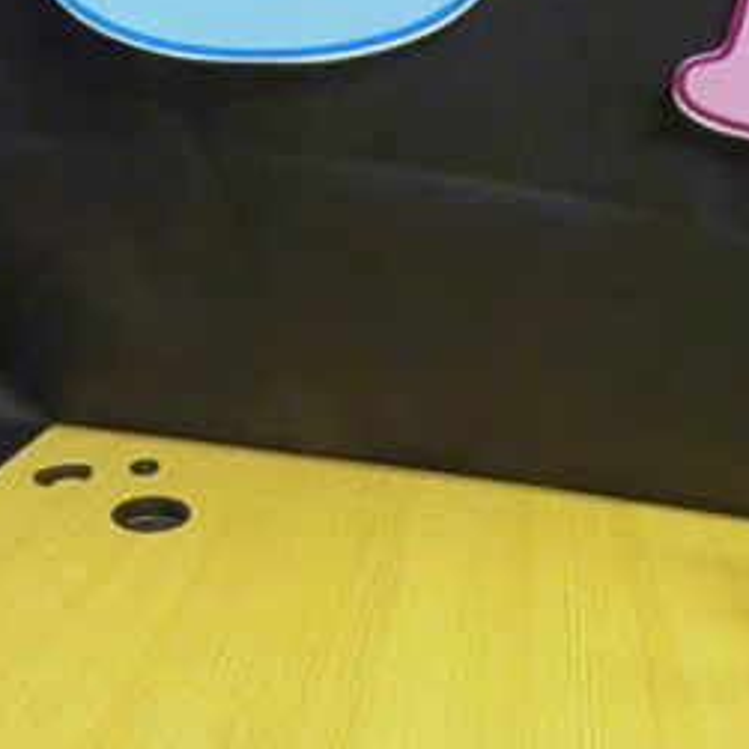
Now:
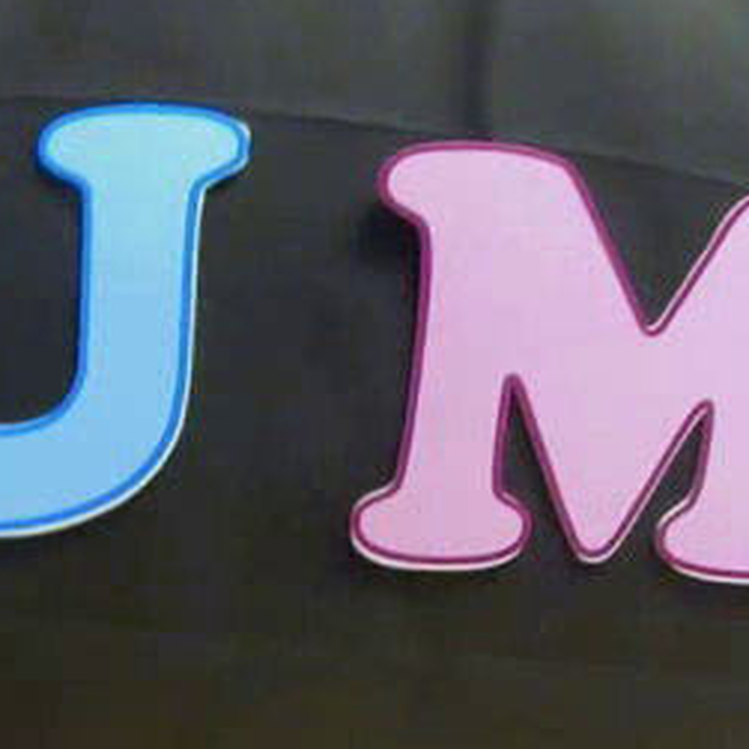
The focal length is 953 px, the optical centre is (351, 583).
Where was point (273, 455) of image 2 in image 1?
[589, 14]
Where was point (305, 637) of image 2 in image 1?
[611, 195]
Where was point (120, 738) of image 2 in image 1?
[391, 308]
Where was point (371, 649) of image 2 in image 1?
[680, 217]
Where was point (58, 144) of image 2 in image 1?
out of view
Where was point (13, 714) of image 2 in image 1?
[274, 276]
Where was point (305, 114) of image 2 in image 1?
out of view
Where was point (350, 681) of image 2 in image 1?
[651, 267]
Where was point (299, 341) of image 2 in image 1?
out of view
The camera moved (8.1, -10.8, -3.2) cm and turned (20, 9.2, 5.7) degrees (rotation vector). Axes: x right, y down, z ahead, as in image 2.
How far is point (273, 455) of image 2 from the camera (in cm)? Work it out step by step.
Match in image 1: (589, 14)
Lens distortion: too large to triangulate
Depth by eye ≈ 59.9 cm
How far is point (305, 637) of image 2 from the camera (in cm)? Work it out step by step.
Match in image 1: (611, 195)
Lens distortion: too large to triangulate
Depth by eye ≈ 63.4 cm
